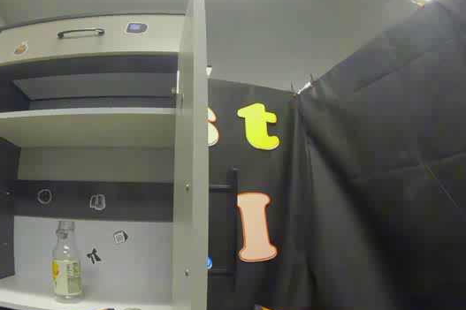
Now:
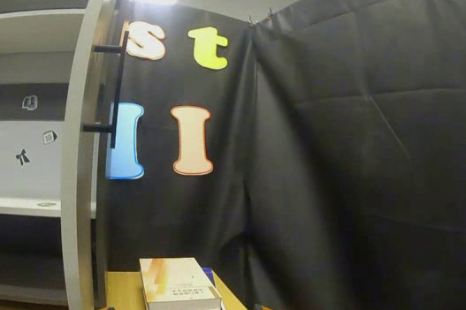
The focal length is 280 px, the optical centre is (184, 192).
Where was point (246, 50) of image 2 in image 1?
[294, 124]
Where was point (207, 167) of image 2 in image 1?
[271, 252]
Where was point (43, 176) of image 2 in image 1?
[117, 274]
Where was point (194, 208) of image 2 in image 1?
[261, 294]
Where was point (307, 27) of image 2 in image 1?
[353, 94]
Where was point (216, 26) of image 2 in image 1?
[262, 102]
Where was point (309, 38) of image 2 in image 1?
[356, 106]
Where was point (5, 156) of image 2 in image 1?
[76, 255]
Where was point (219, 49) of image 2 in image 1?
[269, 126]
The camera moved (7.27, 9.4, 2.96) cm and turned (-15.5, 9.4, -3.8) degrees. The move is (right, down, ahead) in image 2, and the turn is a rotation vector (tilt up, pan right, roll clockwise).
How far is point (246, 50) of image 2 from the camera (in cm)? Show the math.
Match in image 1: (294, 124)
Lens distortion: too large to triangulate
Depth by eye ≈ 120.0 cm
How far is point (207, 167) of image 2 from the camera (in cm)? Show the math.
Match in image 1: (271, 252)
Lens distortion: too large to triangulate
Depth by eye ≈ 112.1 cm
